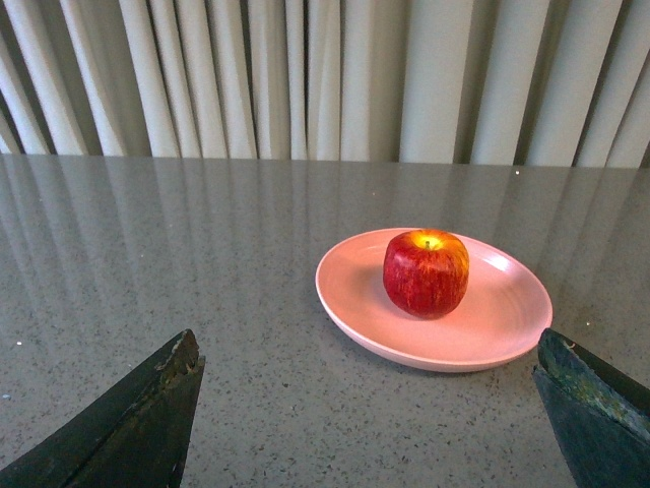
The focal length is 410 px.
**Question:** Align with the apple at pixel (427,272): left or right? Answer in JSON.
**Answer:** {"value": "right"}

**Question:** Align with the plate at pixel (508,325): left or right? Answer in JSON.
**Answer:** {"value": "right"}

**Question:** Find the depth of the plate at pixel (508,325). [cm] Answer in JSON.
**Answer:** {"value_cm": 32.8}

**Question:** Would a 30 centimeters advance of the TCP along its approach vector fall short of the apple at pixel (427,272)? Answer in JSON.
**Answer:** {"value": false}

